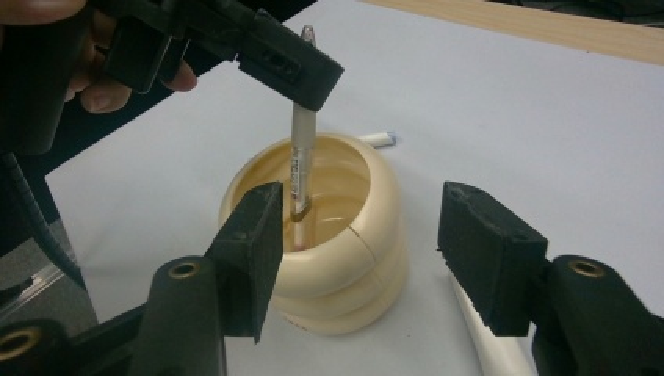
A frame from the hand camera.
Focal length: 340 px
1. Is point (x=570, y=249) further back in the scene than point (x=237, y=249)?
Yes.
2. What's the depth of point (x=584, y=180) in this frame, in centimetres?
Around 25.0 centimeters.
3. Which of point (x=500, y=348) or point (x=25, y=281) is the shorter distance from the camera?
Point (x=500, y=348).
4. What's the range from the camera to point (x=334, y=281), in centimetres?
Around 15.6 centimeters.
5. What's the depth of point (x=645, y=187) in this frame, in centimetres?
Around 23.6 centimeters.
